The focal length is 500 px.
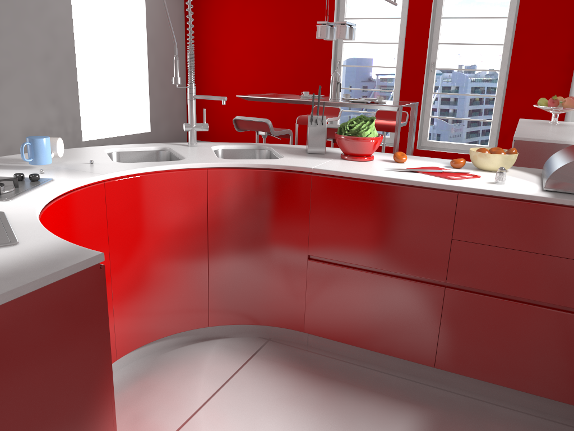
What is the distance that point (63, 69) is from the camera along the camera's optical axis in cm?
594

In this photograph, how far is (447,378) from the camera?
2137mm

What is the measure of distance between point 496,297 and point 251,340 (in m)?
1.15

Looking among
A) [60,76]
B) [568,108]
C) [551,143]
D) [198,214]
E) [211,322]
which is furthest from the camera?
[60,76]

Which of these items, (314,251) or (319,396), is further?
(314,251)

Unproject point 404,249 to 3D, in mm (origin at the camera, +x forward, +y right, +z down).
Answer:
(2027, 481, 138)

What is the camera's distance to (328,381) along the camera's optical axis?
7.00ft

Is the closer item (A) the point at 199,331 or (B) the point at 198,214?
(B) the point at 198,214

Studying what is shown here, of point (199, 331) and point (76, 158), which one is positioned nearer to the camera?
point (76, 158)

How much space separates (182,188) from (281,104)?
5.56 meters

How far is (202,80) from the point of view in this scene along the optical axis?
7938mm

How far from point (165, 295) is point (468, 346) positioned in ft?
4.27

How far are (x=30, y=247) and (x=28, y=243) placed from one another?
0.03 meters

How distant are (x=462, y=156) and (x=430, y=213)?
16.2 feet

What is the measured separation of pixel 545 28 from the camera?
5773 millimetres

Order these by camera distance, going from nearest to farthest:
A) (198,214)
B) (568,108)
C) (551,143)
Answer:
(198,214) → (551,143) → (568,108)

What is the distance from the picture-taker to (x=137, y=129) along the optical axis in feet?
24.9

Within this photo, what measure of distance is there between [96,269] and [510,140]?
6.15 m

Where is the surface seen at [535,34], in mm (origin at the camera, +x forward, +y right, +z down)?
(5830, 2916, -2120)

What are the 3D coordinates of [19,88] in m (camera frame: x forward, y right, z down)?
(5.47, -2.94, -1.39)

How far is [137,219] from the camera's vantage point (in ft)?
6.63

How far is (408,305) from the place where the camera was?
2.08 m

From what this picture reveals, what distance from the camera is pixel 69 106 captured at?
6.10 m
